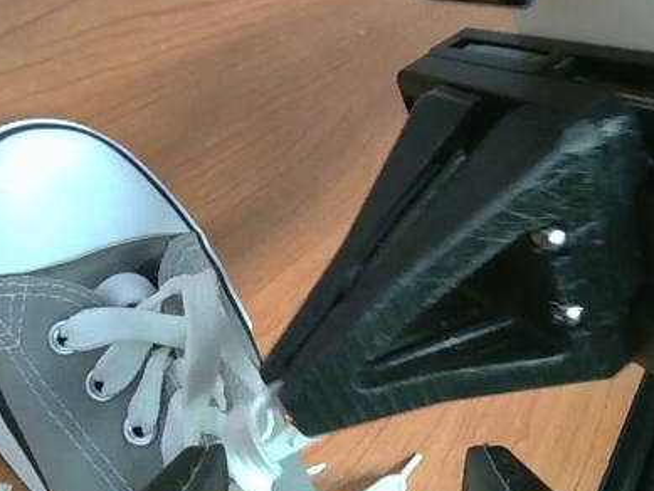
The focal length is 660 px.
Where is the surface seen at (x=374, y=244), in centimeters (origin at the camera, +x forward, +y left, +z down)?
(14.1, -1.0, 0.0)

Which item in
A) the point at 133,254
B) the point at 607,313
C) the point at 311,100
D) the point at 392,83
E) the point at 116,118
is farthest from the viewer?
the point at 392,83

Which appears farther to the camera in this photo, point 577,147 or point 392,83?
point 392,83

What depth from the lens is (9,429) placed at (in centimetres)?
18.0

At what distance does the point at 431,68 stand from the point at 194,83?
16.3 centimetres

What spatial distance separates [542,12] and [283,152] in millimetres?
173

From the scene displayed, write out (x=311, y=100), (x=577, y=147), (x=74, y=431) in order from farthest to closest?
(x=311, y=100), (x=74, y=431), (x=577, y=147)

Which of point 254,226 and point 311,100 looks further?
point 311,100

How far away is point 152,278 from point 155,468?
0.186ft

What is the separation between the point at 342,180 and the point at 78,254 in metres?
0.15

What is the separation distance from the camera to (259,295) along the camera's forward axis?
0.27 m

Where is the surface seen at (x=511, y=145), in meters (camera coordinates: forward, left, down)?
(0.128, -0.036, -0.020)

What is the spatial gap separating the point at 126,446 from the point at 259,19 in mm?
238

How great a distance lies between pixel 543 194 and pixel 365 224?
0.128 ft

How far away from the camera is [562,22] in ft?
0.49

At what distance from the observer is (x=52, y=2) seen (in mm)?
283

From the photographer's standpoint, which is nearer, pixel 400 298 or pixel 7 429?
pixel 400 298

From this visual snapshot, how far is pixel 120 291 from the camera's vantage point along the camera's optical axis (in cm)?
19.0

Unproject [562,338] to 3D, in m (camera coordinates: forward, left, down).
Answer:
(0.144, -0.052, 0.021)

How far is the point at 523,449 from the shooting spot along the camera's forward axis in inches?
11.85

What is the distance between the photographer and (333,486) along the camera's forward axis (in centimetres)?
24.8

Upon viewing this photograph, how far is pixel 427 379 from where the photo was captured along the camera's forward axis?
140 millimetres

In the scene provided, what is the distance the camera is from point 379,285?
0.13 metres
